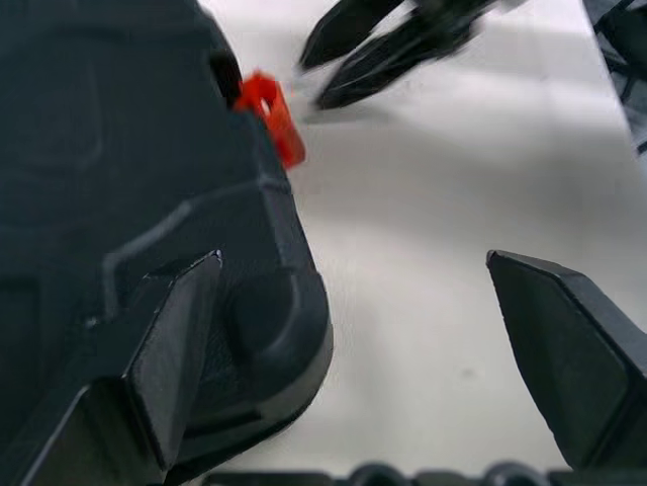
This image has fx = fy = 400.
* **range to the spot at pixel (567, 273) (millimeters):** 76
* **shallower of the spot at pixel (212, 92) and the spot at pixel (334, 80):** spot at pixel (212, 92)
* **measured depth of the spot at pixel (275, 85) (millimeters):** 170
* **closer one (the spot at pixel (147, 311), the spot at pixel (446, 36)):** spot at pixel (147, 311)
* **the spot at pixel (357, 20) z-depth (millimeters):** 208
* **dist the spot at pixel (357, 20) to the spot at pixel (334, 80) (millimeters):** 33
